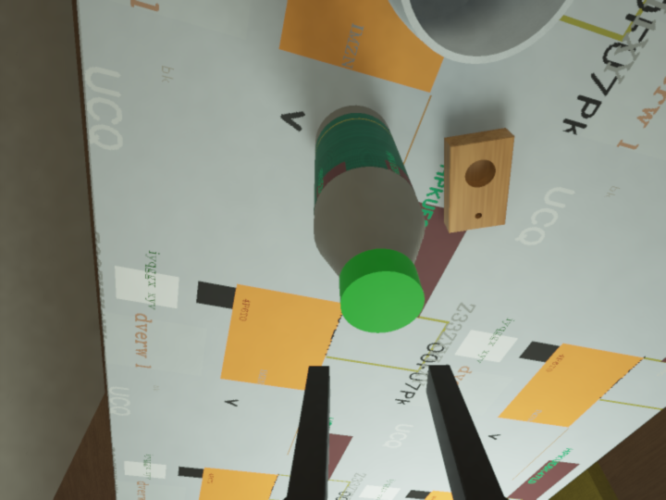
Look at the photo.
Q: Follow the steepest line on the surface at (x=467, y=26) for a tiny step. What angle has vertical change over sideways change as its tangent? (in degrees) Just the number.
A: 87
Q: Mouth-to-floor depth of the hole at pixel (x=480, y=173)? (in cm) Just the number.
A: 1.0
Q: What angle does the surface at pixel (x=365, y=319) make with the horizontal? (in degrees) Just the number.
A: 0
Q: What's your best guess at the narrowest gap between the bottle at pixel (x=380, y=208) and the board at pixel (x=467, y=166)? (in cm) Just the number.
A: 3.5
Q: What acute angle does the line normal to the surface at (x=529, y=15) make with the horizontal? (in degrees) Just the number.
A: 1
